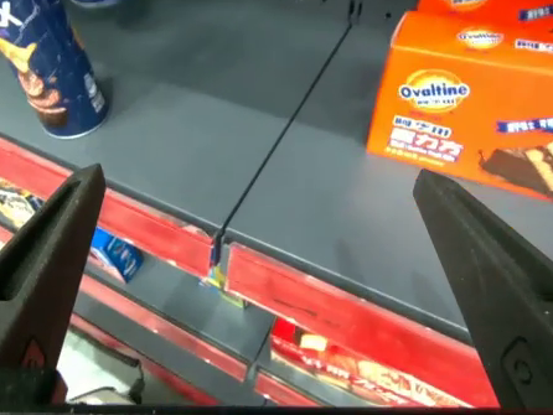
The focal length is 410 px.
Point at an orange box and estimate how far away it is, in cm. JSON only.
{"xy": [504, 110], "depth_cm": 25.3}
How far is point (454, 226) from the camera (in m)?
0.102
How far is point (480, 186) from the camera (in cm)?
30.2
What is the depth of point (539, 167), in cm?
27.5
